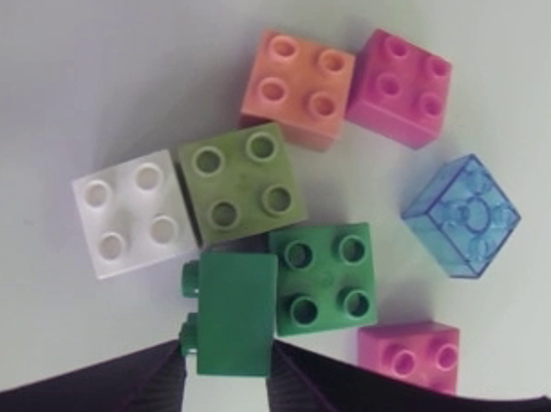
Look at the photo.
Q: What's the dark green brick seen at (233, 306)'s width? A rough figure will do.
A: I'd say 2 cm.
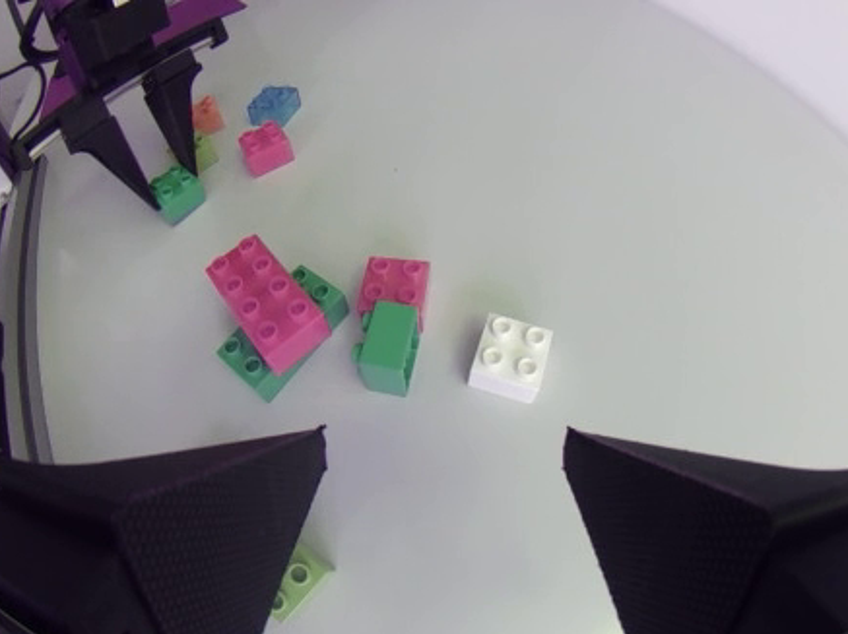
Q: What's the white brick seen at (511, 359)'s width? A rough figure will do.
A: I'd say 3 cm.
